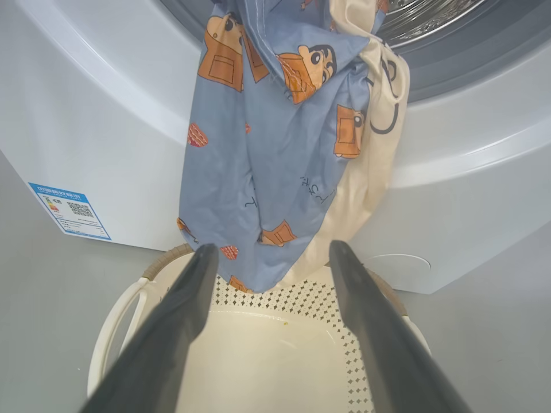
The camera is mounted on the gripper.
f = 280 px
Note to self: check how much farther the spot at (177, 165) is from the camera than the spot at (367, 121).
64 mm
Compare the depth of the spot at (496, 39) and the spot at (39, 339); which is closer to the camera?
the spot at (496, 39)
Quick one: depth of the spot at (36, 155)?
265 mm
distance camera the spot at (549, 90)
183 mm
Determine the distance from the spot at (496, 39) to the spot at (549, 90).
60 mm
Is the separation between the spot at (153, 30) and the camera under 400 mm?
yes
